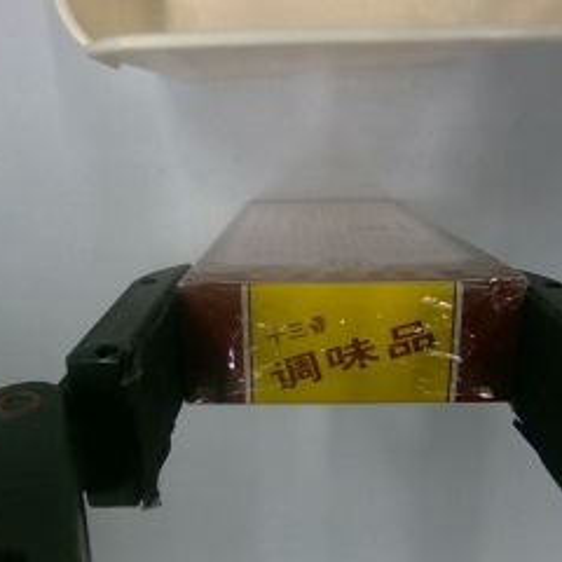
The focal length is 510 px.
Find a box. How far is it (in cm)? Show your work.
Pixel: (350, 307)
Edges: (181, 300), (521, 300)
Size in pixels = 521 − 181 = 340 px
Real size ≈ 5.5 cm
Distance = focal length × real size ÷ size in pixels = 510 × 5.5 ÷ 340 = 8.2 cm
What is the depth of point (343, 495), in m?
0.237
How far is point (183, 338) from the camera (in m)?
0.085
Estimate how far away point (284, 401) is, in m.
0.085
